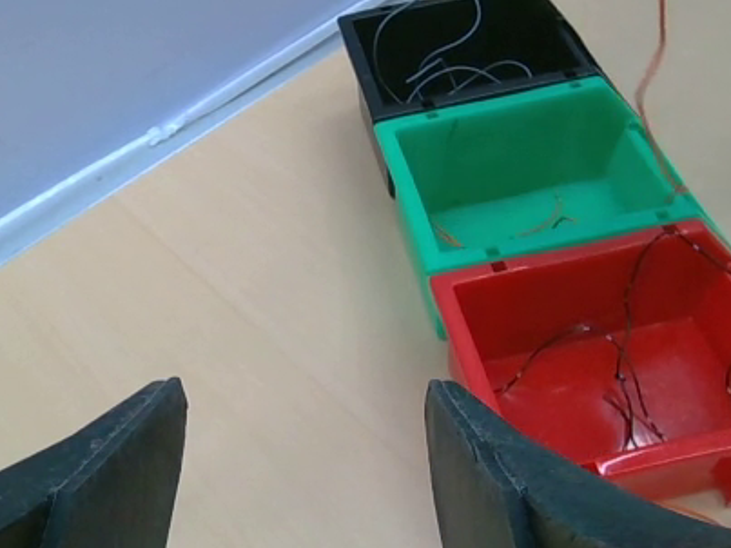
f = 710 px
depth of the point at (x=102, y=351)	0.43 m
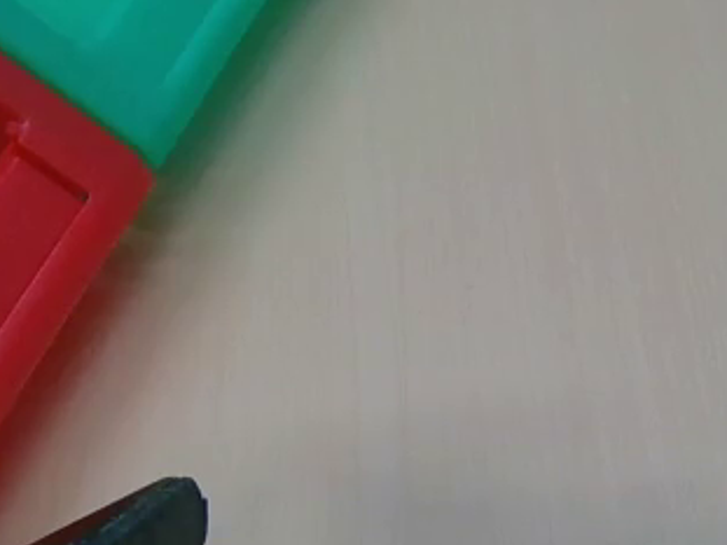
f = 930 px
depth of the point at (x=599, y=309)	0.21 m
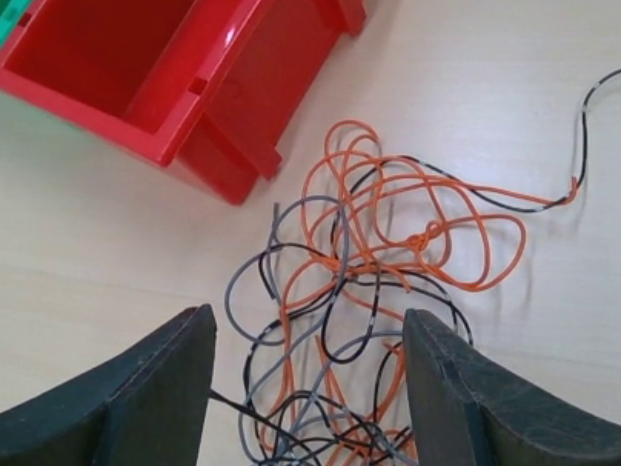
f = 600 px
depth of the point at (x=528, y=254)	0.26 m
